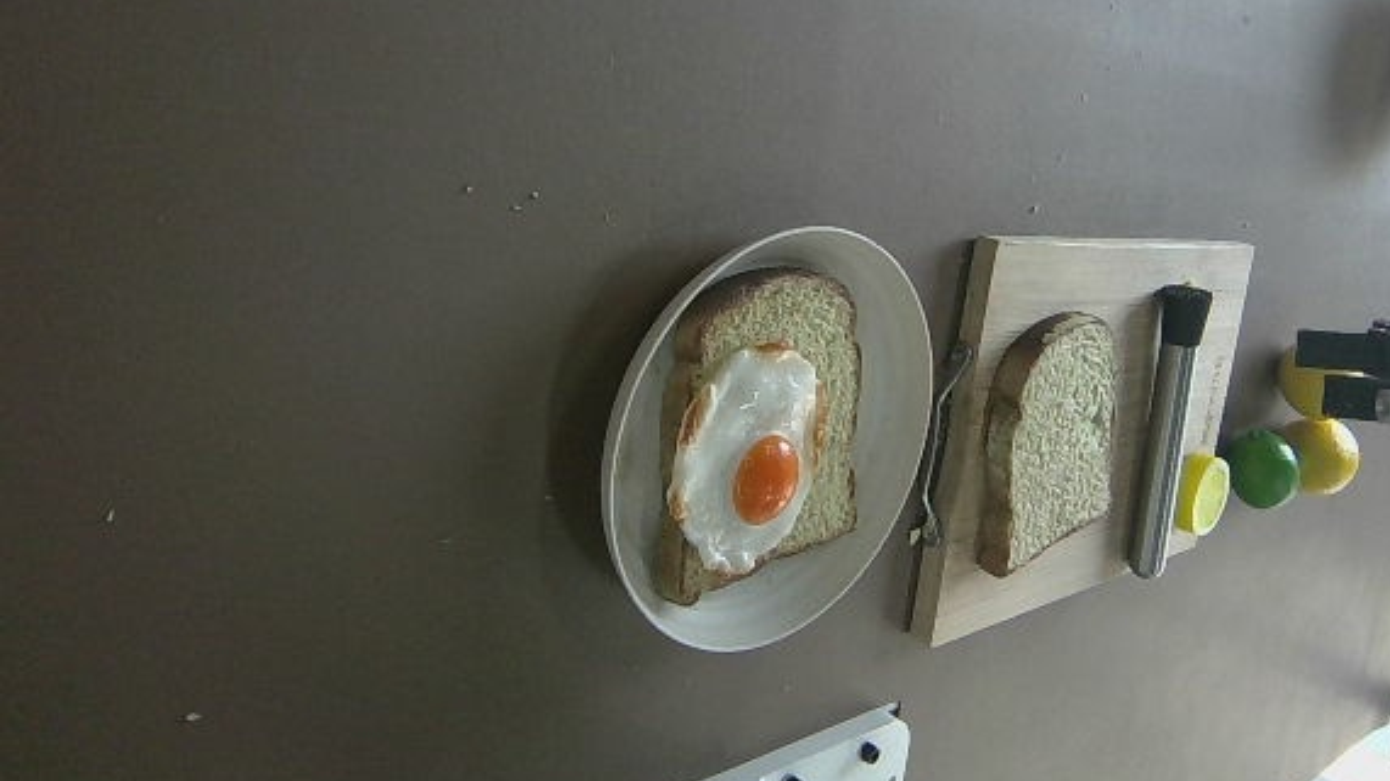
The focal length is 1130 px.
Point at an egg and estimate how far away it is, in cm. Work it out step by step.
Location: (743, 468)
Edges: (716, 571), (773, 345)
Size in pixels = sqrt((773 - 716)**2 + (571 - 345)**2) = 233 px
Actual size ~ 10.3 cm
Depth = focal length * actual size / size in pixels = 1130 * 10.3 / 233 = 50.0 cm
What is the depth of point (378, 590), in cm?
41.5
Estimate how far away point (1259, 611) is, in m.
1.046
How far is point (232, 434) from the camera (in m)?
0.368
